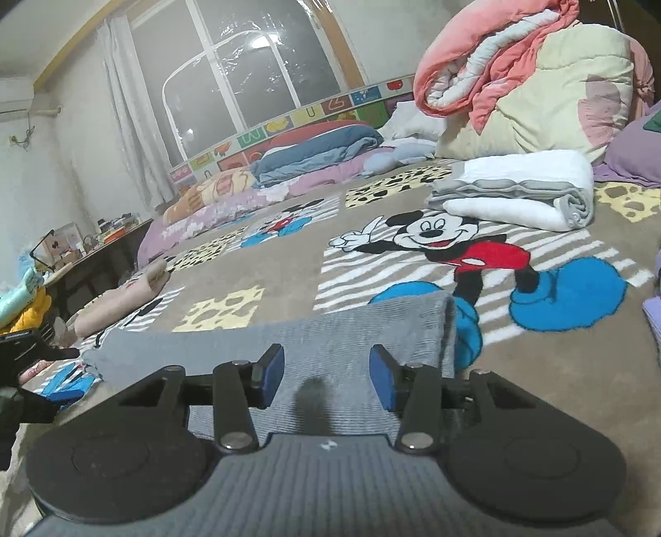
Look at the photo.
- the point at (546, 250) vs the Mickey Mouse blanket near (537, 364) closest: Mickey Mouse blanket near (537, 364)
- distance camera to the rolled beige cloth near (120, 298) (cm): 57
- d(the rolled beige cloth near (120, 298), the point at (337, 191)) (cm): 70
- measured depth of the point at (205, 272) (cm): 61
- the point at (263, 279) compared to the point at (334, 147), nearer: point at (263, 279)
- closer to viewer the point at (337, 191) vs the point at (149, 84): point at (337, 191)
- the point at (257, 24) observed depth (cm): 133
